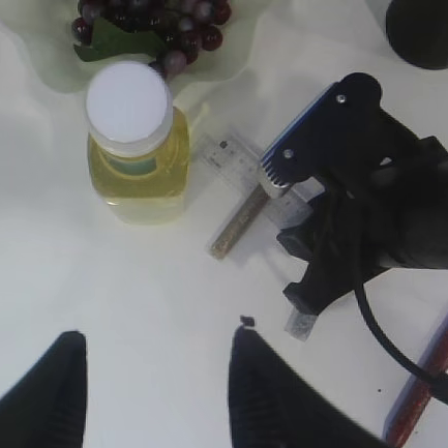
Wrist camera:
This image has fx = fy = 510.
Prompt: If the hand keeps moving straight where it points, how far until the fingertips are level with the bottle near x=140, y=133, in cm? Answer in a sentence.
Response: For the fingertips to be even with the bottle near x=140, y=133, the arm must advance 12.6 centimetres.

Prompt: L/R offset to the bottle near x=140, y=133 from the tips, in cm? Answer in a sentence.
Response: The left-right offset of the bottle near x=140, y=133 with respect to the end effector is 0.7 centimetres to the left.

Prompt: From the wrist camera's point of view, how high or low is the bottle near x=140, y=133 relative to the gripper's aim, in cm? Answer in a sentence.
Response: To line the gripper up with the bottle near x=140, y=133 in its own frame, it must move 3.2 centimetres up.

